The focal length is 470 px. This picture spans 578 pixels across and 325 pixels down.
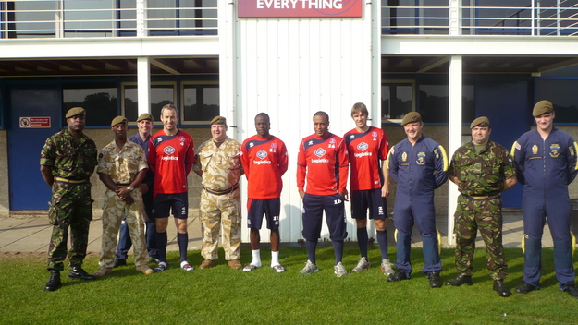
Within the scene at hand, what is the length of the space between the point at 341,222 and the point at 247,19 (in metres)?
3.32

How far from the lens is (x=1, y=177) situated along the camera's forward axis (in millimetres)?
9461

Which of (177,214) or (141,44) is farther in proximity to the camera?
(141,44)

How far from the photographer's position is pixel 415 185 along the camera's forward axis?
188 inches

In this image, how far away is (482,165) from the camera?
4.54 metres

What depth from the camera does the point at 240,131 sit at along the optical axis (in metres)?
6.69

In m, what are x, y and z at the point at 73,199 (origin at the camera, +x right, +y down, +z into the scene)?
(-2.23, 0.39, 4.84)

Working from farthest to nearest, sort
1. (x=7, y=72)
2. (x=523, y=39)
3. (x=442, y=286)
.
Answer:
1. (x=7, y=72)
2. (x=523, y=39)
3. (x=442, y=286)

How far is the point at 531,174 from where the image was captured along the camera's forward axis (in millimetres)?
4645

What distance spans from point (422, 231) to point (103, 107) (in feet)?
23.5

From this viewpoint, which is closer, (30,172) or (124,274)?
(124,274)

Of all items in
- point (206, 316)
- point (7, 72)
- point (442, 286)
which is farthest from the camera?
point (7, 72)

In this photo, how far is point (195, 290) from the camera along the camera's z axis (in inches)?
186

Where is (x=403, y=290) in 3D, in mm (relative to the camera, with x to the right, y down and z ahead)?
(1151, 1285, 4684)

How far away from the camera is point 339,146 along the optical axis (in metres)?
5.17

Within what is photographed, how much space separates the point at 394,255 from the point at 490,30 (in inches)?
218

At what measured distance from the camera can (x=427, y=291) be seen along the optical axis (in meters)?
4.66

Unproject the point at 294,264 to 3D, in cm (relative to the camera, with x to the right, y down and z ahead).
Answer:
(7, 125, 571)

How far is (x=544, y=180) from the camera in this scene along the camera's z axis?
4566 millimetres

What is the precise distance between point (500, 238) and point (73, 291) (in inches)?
169

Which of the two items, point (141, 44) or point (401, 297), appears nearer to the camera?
point (401, 297)

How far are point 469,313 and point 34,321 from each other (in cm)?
373

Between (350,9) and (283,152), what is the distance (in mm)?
2569
